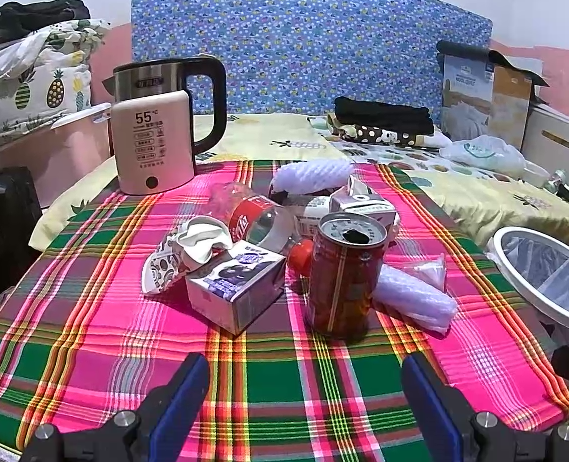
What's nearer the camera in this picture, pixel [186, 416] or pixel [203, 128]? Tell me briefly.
Pixel [186, 416], it seems.
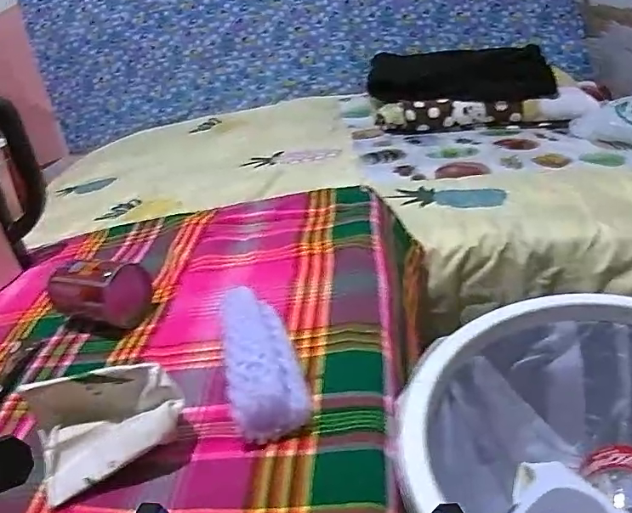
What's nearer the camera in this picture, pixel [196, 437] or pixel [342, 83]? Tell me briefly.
Pixel [196, 437], it seems.
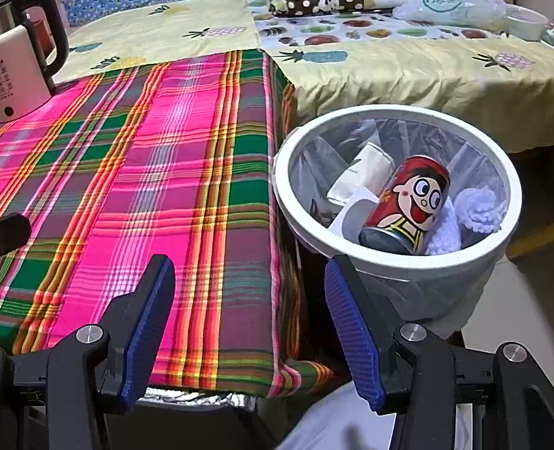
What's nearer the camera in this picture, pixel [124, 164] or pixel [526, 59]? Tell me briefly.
Pixel [124, 164], it seems.
